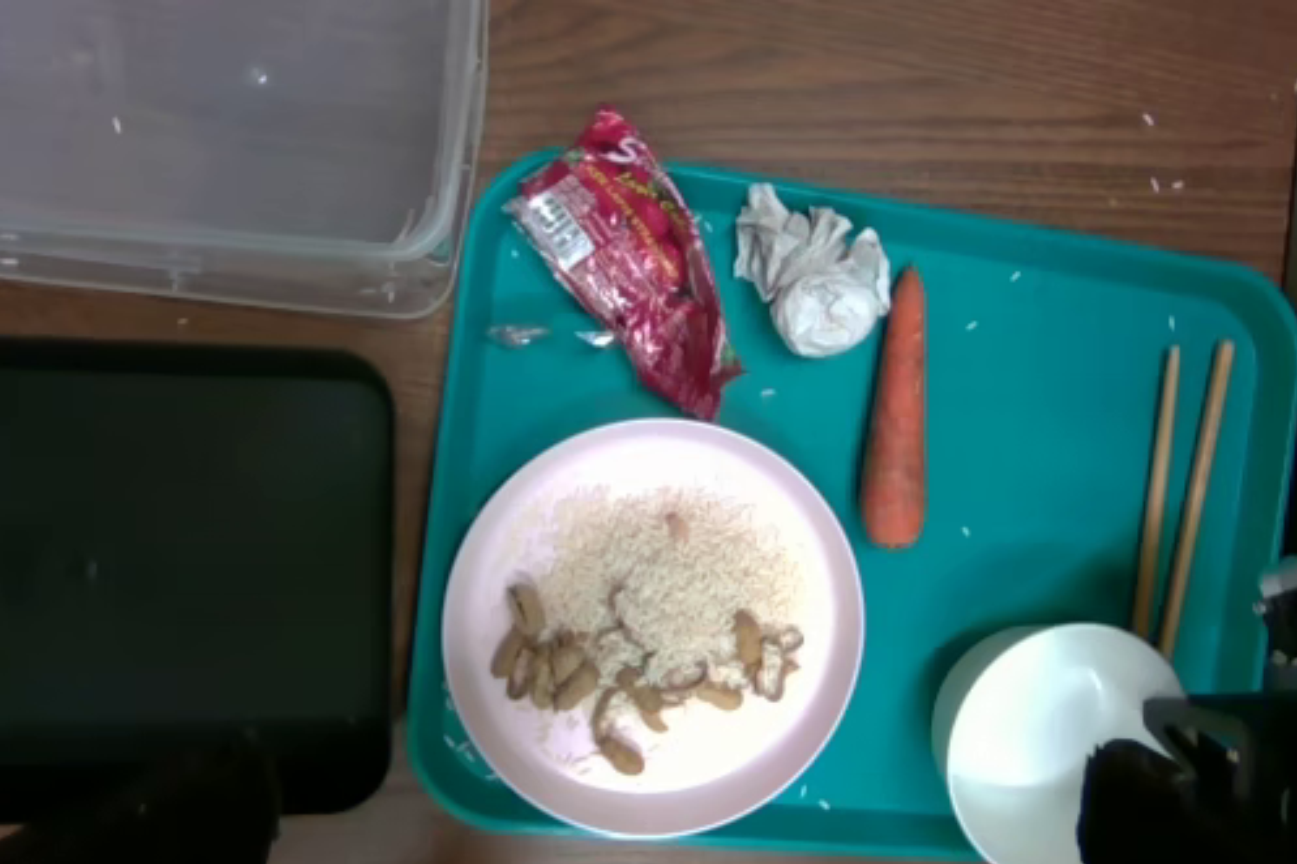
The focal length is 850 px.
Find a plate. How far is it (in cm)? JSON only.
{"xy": [726, 758], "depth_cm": 39.1}
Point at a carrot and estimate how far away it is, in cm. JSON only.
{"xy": [896, 452], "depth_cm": 38.2}
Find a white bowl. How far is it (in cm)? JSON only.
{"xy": [1047, 690], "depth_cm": 39.7}
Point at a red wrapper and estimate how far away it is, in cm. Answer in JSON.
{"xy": [601, 210], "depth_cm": 36.7}
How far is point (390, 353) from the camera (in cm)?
37.2
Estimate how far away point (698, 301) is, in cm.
37.5
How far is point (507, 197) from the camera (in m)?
0.37
